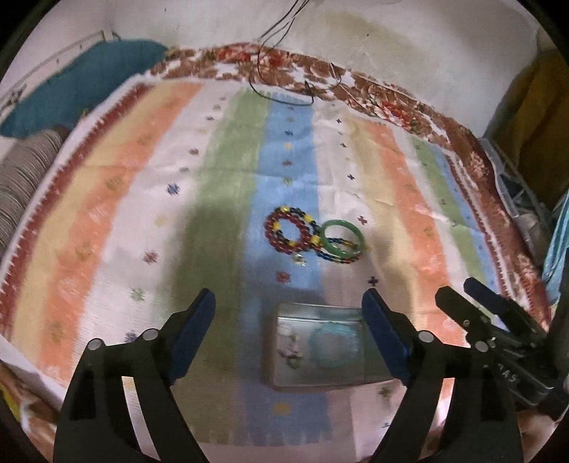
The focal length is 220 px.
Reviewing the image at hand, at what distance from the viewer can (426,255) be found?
382mm

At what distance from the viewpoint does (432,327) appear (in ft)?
0.987

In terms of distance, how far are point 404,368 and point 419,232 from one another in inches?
16.57

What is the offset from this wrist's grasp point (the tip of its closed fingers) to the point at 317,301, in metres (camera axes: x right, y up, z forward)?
(0.041, -0.056, 0.158)

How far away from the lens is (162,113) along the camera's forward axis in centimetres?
41.6

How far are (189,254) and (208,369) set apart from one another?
0.495ft

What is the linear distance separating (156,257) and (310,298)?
0.715 feet

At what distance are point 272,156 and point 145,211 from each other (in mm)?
258

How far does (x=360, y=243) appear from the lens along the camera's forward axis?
1.149ft

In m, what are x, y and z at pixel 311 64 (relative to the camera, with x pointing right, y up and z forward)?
(0.093, 0.685, 0.681)

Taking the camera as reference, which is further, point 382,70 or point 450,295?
point 382,70

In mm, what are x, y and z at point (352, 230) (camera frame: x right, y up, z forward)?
(109, 7, 360)

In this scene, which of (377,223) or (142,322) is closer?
(142,322)

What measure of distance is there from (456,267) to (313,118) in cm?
52.5

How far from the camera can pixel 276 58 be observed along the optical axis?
669 millimetres

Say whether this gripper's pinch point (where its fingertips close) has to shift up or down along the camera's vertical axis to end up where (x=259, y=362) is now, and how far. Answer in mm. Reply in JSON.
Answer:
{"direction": "down", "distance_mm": 114}

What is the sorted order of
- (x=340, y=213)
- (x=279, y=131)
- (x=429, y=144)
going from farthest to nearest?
(x=429, y=144) → (x=279, y=131) → (x=340, y=213)

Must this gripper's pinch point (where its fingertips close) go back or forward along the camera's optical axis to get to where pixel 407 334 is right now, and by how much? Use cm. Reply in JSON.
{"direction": "back", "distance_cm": 5.8}

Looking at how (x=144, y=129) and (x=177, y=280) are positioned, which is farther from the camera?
(x=144, y=129)

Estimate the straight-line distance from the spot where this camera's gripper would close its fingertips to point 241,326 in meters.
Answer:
0.146

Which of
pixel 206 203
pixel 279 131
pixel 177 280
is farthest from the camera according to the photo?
pixel 279 131

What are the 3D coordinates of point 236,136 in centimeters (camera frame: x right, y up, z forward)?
(-11.0, 20.8, 42.1)

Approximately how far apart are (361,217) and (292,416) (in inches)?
13.23

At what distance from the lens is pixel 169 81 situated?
508mm

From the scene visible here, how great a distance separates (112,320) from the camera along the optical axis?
19.2cm

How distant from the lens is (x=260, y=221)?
0.331 meters

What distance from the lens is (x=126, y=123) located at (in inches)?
14.90
